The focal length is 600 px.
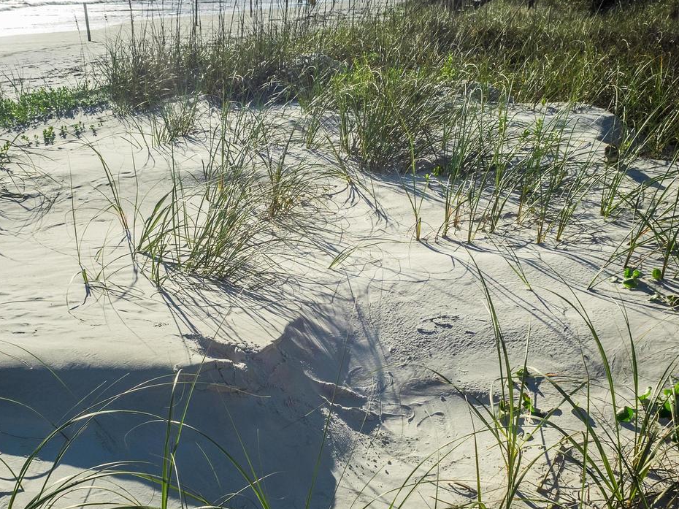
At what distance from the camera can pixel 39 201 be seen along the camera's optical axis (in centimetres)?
365

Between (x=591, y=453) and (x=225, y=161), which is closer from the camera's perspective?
(x=591, y=453)

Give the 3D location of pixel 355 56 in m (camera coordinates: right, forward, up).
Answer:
(0.16, 6.39, 2.12)

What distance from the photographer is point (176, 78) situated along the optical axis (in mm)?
6288

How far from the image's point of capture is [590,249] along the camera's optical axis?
307cm

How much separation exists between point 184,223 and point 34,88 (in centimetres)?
628

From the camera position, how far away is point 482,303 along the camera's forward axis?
262cm

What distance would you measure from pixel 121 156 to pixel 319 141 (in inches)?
60.4

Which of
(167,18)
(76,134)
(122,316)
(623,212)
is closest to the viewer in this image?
(122,316)

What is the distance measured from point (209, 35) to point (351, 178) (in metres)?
7.95

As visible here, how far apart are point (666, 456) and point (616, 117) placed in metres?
3.87

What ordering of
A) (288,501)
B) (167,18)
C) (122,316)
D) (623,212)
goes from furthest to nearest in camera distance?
(167,18) > (623,212) > (122,316) > (288,501)

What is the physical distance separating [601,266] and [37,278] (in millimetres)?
2541

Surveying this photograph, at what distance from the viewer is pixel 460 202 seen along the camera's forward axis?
330 centimetres

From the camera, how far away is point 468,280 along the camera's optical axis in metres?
2.76

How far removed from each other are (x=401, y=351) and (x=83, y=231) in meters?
1.88

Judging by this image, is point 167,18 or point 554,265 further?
point 167,18

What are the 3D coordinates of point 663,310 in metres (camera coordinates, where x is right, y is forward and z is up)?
(1.27, 2.49, -0.22)

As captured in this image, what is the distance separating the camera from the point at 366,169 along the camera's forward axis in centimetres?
423

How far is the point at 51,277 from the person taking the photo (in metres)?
2.55

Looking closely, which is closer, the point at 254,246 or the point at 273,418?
the point at 273,418

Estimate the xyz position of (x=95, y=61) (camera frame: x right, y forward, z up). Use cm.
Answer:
(-331, 779, 261)

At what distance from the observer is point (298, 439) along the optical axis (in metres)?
1.97
